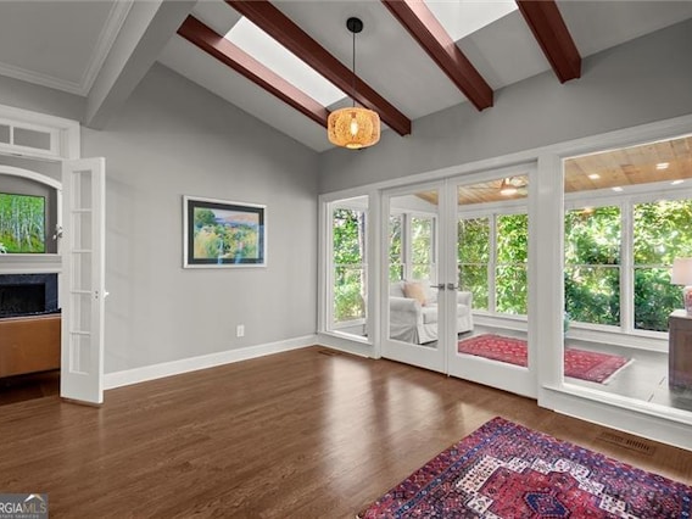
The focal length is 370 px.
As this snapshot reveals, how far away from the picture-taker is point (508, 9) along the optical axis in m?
2.66

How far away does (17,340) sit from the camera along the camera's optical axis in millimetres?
3617

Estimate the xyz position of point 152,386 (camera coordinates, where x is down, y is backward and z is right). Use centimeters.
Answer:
(126, -375, -190)

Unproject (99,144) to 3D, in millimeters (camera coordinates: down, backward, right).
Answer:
(-1122, -3713, -2392)

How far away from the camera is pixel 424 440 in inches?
99.6

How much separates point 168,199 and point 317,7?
8.12 ft

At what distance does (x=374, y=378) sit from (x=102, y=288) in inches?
107

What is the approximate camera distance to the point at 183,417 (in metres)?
3.00

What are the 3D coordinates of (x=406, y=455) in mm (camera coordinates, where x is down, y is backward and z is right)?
(1251, -2352, 391)

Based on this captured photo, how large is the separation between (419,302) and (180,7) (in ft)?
11.3

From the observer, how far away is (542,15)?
7.92 ft

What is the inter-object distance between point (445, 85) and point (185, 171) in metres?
2.93

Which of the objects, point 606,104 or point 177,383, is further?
point 177,383

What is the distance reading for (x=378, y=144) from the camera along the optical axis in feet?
15.0

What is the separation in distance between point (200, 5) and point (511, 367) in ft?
13.5

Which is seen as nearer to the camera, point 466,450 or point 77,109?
point 466,450

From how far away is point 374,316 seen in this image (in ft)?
15.3

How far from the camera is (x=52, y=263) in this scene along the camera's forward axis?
560 cm

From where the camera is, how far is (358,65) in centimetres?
352

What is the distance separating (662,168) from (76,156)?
6045 mm

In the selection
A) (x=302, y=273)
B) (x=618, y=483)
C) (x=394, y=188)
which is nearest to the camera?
(x=618, y=483)

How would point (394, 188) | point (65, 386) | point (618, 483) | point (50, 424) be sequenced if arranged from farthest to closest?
point (394, 188) > point (65, 386) > point (50, 424) > point (618, 483)
